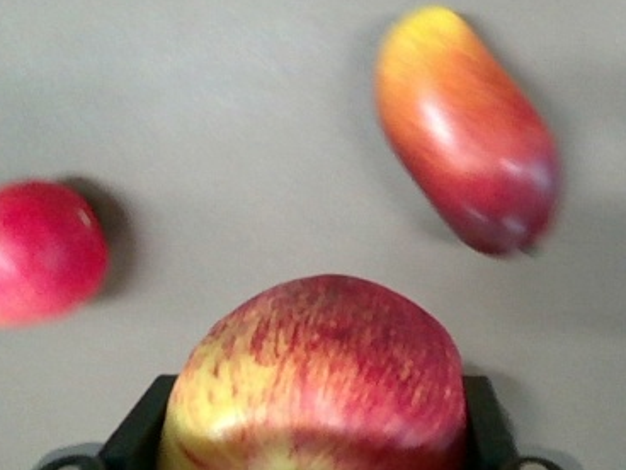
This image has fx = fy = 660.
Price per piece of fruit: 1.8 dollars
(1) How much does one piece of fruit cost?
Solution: One piece of fruit costs 1.8 dollars.
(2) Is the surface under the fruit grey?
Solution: Yes, it's grey.
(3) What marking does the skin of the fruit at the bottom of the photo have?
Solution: Red streaks over yellow
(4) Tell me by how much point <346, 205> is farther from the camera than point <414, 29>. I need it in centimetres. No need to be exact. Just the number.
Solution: 7
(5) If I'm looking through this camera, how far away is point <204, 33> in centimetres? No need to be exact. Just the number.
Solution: 35
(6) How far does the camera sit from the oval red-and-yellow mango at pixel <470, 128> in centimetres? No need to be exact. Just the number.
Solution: 28
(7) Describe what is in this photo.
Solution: A red and yellow fruit that looks like an apple sits between the black fingers of a gripper at the bottom. A mango shading from yellow to dark red lies at the upper right, and a round pinkish-red fruit is cut off by the left edge. They are all on a plain grey surface.
